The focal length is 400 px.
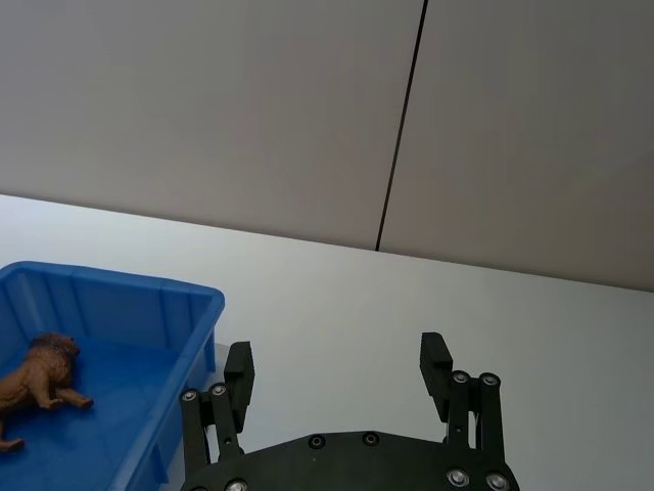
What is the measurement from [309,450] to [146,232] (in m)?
0.47

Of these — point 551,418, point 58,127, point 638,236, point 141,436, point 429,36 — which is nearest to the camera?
point 141,436

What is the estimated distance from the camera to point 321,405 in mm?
327

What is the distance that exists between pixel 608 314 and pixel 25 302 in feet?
1.94

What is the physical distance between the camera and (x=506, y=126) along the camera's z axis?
433 millimetres

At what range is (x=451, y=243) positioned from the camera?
518 mm

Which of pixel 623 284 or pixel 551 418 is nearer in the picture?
pixel 551 418

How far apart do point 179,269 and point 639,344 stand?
509 millimetres

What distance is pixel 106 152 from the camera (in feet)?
1.69

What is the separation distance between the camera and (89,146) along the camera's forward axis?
0.52 m

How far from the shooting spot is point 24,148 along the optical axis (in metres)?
0.53

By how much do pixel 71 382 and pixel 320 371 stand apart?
0.643 feet

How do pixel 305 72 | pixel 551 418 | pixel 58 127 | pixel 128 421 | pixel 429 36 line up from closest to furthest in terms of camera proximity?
pixel 128 421 → pixel 551 418 → pixel 429 36 → pixel 305 72 → pixel 58 127

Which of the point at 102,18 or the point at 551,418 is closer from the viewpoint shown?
the point at 551,418

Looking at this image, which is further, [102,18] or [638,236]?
[638,236]

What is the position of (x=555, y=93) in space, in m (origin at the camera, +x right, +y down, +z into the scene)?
(0.236, -0.156, 0.409)

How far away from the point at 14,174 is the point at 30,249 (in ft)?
0.54

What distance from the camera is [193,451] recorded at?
5.03 inches

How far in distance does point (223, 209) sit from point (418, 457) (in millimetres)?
471

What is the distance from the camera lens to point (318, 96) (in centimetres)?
44.7

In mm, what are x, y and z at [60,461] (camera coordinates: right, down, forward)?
(-175, 143, 265)

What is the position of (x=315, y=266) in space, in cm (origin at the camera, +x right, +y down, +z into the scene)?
(-1.2, 2.5, 48.7)

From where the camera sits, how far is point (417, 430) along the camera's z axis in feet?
1.04
